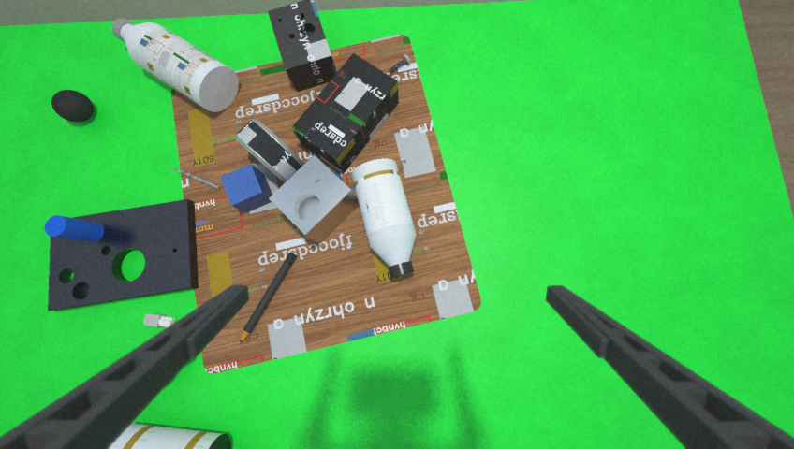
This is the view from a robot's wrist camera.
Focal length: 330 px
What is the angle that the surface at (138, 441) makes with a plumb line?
About 33°.

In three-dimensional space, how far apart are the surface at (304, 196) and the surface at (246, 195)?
About 83 mm.

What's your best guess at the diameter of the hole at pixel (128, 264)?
About 44 mm.

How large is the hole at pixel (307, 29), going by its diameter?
About 19 mm.

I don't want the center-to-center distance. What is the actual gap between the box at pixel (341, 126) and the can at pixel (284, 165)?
About 21 mm.

